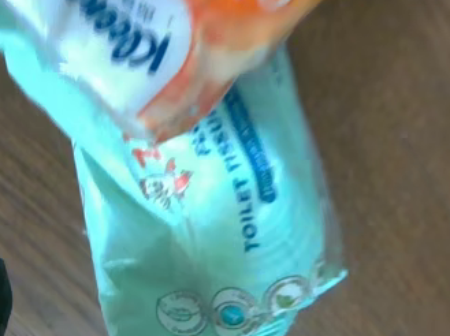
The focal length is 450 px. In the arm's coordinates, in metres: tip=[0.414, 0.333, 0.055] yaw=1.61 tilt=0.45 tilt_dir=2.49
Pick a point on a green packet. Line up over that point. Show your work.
Green packet: pixel (212, 228)
Where the gripper would land: (199, 239)
Gap right in the image ≈ 0.004 m
Gap up in the image ≈ 0.003 m
Image right, in the arm's axes = (cos(yaw), sin(yaw)) = (cos(1.61), sin(1.61)) = (-0.039, 0.999)
Image up, in the arm's axes = (-sin(yaw), cos(yaw)) = (-0.999, -0.039)
Move = gap right · image right + gap up · image up = 0.004 · (-0.039, 0.999) + 0.003 · (-0.999, -0.039) = (-0.003, 0.004) m
New position = tip + move = (0.414, 0.333) + (-0.003, 0.004) = (0.411, 0.337) m
Distance to move = √((-0.003)² + 0.004²) = 0.005 m
Lined up to begin with (within 0.02 m)? 0.005 < 0.02, so yes
